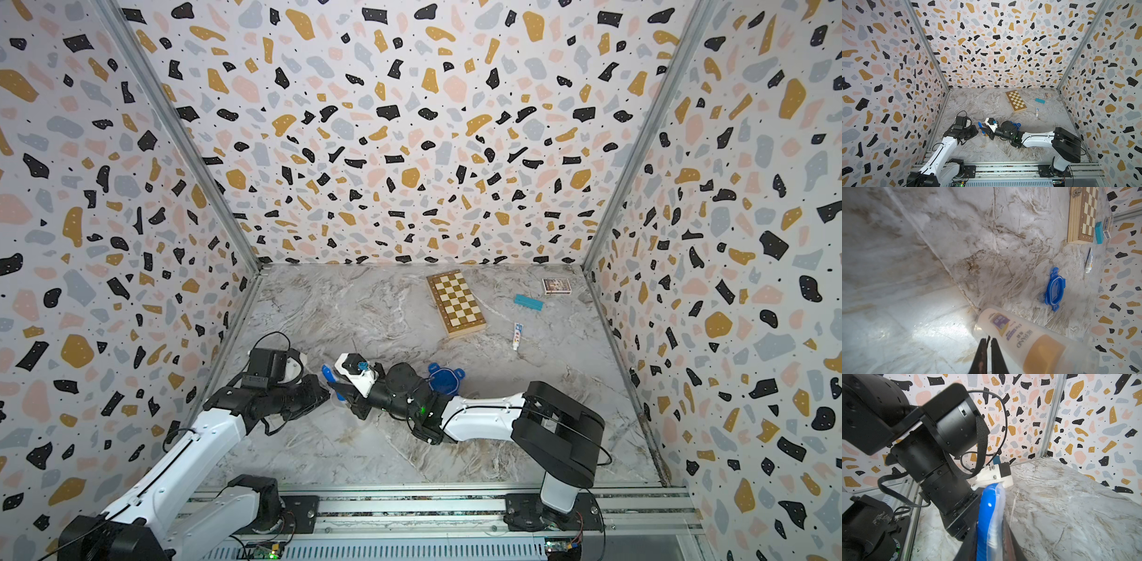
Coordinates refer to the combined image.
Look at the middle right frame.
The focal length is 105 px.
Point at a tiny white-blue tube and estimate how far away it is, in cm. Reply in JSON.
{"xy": [1089, 260], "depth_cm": 42.6}
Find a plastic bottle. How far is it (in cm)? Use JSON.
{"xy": [1020, 336], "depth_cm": 10.8}
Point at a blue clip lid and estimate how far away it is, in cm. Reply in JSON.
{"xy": [1055, 289], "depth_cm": 31.6}
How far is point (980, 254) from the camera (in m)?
0.172
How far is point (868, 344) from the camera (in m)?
0.112
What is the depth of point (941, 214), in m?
0.135
